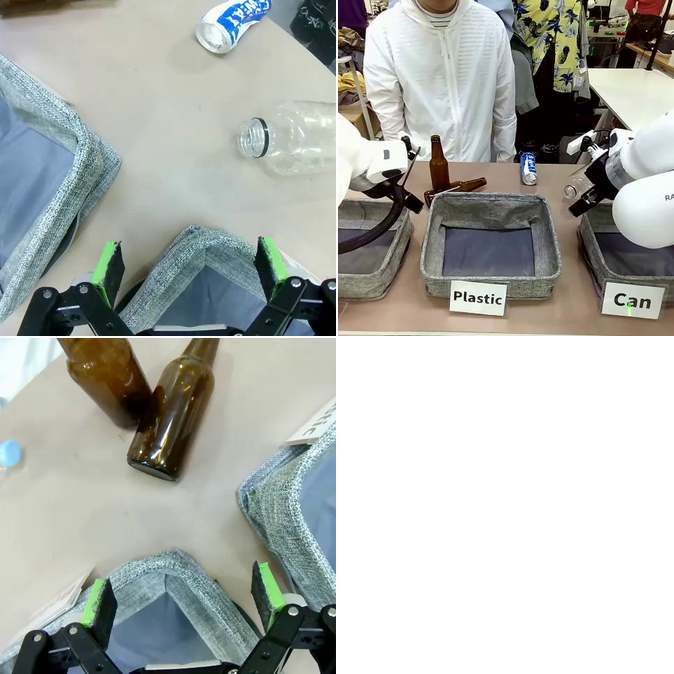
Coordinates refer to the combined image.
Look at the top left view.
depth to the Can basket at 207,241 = 0.178 m
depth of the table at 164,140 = 0.278 m
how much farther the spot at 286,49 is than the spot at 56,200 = 0.161 m
